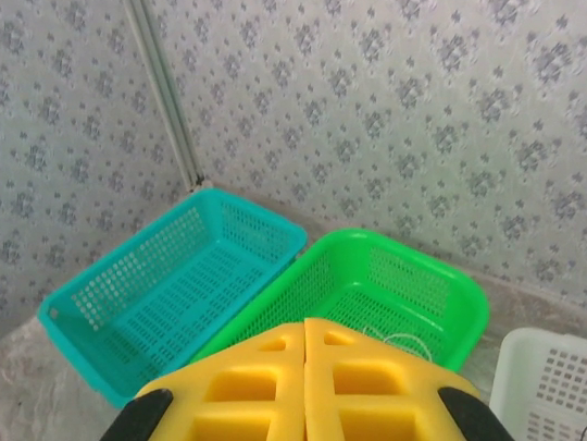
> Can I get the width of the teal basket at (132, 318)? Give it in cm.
Roughly 35.3 cm.
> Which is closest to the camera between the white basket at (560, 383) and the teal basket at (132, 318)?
The white basket sits closer.
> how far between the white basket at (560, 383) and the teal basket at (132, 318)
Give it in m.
Around 0.628 m, point to point.
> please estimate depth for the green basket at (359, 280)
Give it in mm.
That's 703 mm.
